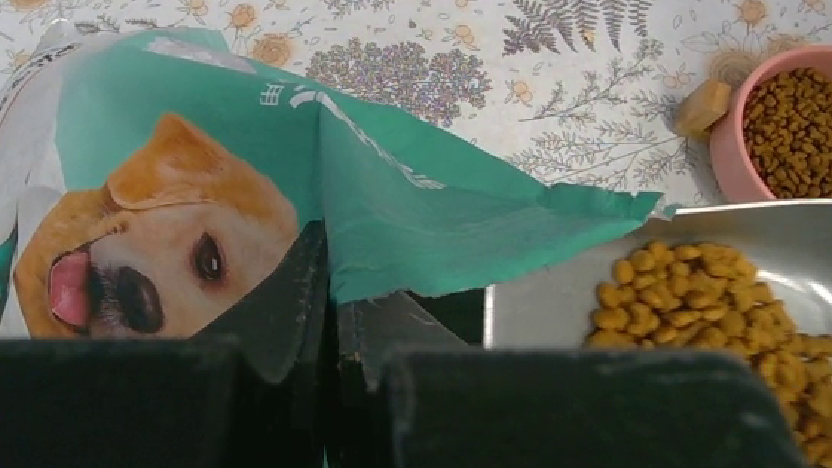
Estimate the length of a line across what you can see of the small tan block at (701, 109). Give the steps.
Physical span ≈ 4.4 cm
Edge pixels: (683, 135), (722, 82)
Apparent span = sqrt((722 - 683)^2 + (135 - 82)^2) = 66 px
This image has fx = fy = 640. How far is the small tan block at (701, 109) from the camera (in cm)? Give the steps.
Distance = focal length * physical span / apparent span = 640 * 4.4 / 66 = 42.7 cm
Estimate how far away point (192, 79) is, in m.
0.205
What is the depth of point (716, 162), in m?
0.407
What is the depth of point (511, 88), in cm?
45.5
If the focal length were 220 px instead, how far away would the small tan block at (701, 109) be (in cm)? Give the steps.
Distance = focal length * physical span / apparent span = 220 * 4.4 / 66 = 14.7 cm
